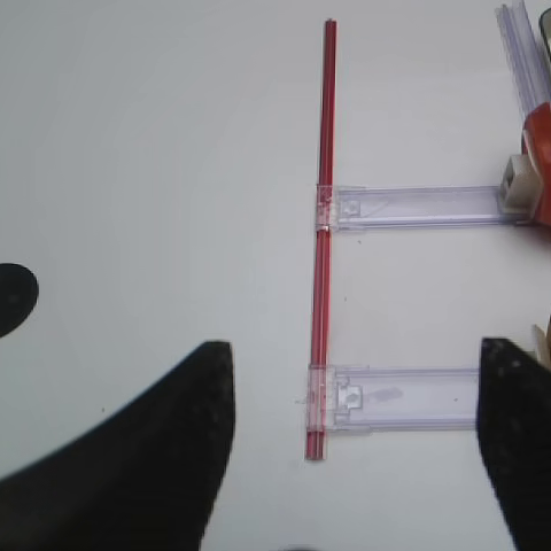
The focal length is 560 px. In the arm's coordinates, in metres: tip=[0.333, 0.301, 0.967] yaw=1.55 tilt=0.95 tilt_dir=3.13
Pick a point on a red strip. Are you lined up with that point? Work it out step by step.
Red strip: at (321, 280)
Going straight down, the gripper lands at: (361, 523)
Error right in the image ≈ -0.024 m
Error up in the image ≈ 0.148 m
Image right, in the arm's axes = (cos(yaw), sin(yaw)) = (cos(1.55), sin(1.55)) = (0.021, 1.000)
Image up, in the arm's axes = (-sin(yaw), cos(yaw)) = (-1.000, 0.021)
Move = error right × image right + error up × image up = -0.024 × (0.021, 1.000) + 0.148 × (-1.000, 0.021) = (-0.149, -0.021) m
Goal = tip + move = (0.333, 0.301) + (-0.149, -0.021) = (0.184, 0.280) m
Length of the move = √((-0.149)² + (-0.021)²) = 0.150 m
Lined up (within 0.02 m)? 0.150 ≥ 0.02, so no
